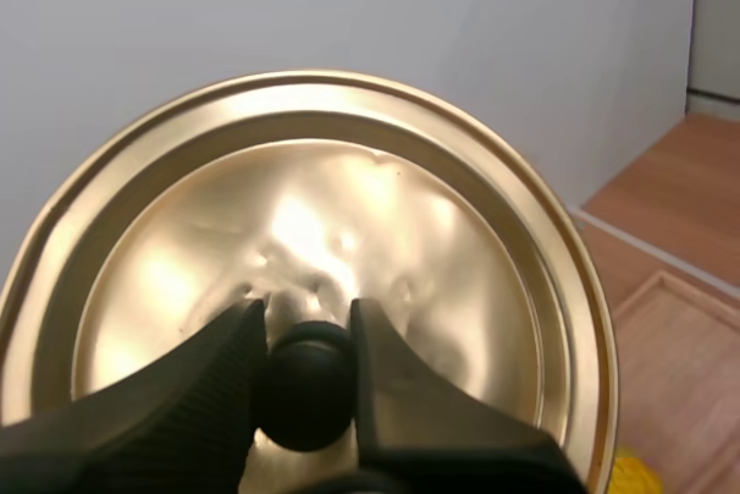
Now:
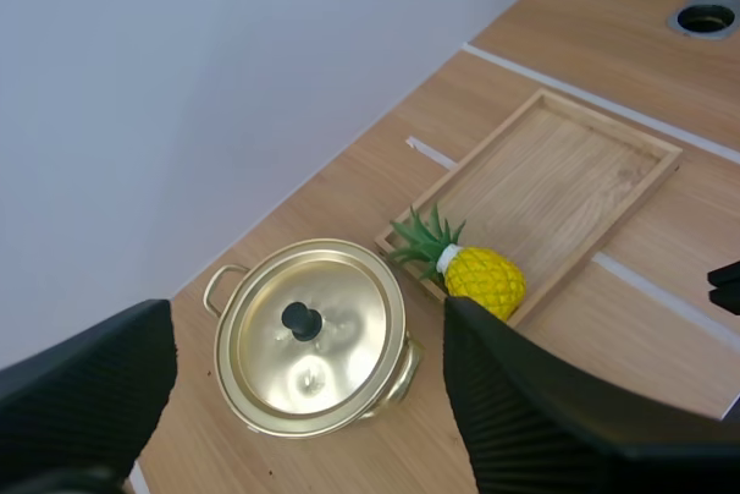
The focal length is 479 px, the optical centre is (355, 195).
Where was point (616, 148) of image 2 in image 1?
out of view
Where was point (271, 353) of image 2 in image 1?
out of view
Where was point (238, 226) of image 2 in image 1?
hidden
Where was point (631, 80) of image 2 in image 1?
out of view
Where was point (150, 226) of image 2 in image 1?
hidden
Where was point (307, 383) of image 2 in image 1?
out of view
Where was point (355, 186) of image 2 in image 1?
hidden
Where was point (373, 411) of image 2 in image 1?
out of view
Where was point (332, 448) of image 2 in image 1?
out of view
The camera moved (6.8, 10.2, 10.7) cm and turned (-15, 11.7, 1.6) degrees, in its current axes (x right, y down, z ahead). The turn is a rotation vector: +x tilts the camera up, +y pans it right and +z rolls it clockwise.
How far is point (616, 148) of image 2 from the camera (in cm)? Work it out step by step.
Match in image 1: out of view, so can't triangulate
Depth ≈ 48.4 cm
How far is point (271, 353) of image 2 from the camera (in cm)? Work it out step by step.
Match in image 1: out of view, so can't triangulate
Depth ≈ 39.7 cm
